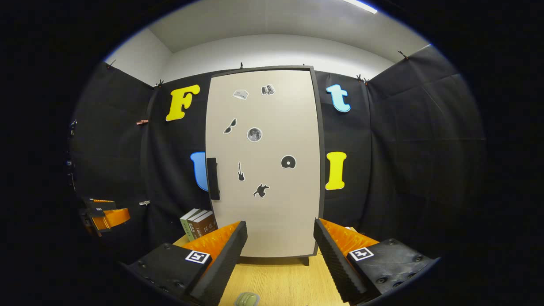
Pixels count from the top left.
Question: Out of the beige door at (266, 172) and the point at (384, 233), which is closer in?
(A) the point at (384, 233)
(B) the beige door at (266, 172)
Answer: (B) the beige door at (266, 172)

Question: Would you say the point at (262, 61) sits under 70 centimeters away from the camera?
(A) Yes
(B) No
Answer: (B) No

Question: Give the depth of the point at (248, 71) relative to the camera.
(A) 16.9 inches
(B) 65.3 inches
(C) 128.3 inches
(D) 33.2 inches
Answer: (A) 16.9 inches

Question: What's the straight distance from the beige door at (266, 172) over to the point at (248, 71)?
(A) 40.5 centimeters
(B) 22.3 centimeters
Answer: (A) 40.5 centimeters

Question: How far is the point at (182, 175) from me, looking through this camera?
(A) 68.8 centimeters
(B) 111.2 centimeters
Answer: (A) 68.8 centimeters

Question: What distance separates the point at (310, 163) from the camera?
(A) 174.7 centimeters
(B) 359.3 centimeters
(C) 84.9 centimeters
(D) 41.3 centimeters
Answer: (D) 41.3 centimeters

